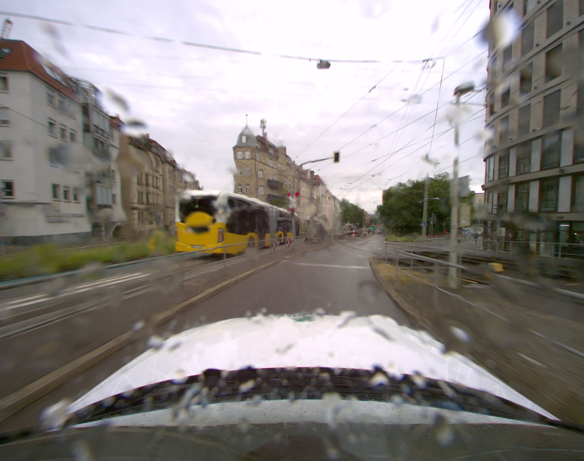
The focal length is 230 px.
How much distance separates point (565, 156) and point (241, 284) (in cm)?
2101

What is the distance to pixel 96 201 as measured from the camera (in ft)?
85.6

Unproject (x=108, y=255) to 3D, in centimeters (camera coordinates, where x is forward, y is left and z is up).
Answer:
(1022, 811, -110)

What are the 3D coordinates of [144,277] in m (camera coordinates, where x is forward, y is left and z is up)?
(7.35, 4.69, -1.47)

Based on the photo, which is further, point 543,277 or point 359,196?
point 359,196

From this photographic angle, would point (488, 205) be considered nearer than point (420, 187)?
Yes

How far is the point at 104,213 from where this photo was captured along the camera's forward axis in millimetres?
27628

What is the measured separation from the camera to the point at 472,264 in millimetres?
11520

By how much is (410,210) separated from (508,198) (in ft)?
93.3

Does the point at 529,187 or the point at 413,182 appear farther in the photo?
the point at 413,182

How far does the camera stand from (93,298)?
4.52m

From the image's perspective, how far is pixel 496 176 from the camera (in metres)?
19.7

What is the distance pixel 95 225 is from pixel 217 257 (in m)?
26.3

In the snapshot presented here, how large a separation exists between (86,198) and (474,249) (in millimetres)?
39145

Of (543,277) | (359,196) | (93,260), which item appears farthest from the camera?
(359,196)

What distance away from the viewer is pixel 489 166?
20869 millimetres

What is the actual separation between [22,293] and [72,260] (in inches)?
142

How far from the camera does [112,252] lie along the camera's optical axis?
10.7m

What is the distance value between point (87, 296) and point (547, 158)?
80.4ft

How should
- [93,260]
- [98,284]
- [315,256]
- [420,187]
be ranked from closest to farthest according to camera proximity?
[98,284] < [93,260] < [315,256] < [420,187]

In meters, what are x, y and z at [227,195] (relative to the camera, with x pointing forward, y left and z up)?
(10.90, 3.05, 1.67)

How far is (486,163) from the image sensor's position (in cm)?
2181

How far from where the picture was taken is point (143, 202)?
39.8 meters
